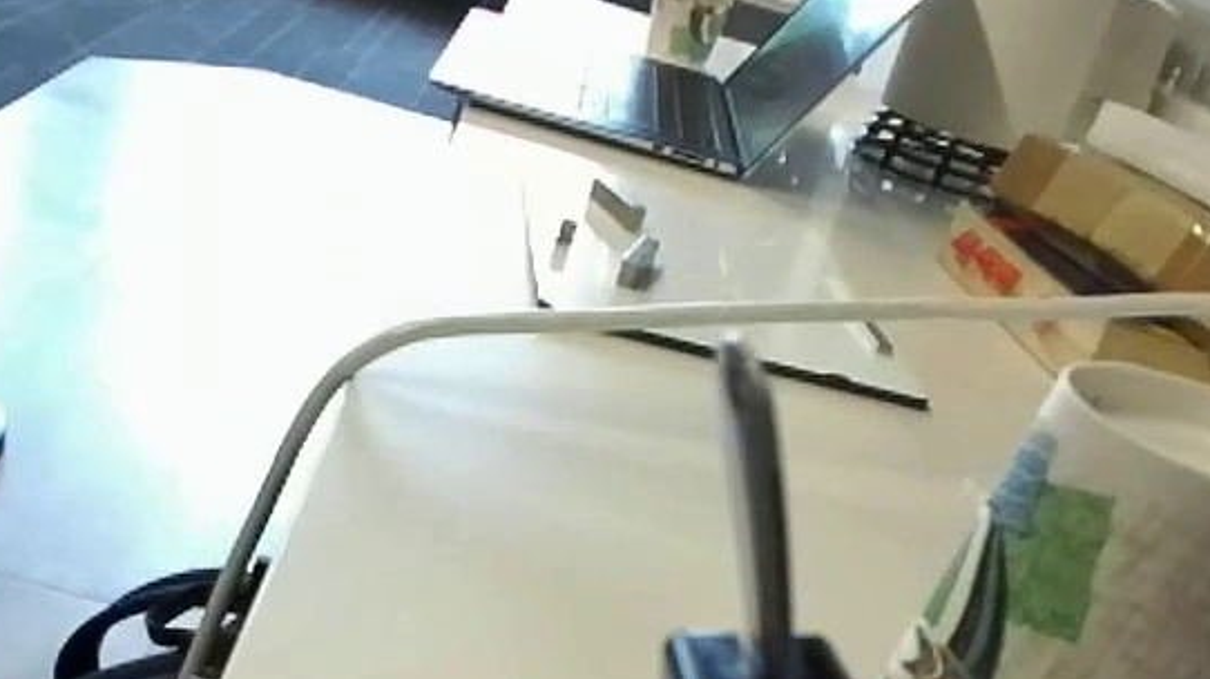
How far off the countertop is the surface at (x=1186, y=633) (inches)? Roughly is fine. 5 inches
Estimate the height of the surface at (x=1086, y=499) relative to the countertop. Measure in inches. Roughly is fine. 6 inches
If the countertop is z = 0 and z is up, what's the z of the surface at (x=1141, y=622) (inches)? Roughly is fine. 5 inches
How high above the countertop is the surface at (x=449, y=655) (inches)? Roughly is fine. 0 inches
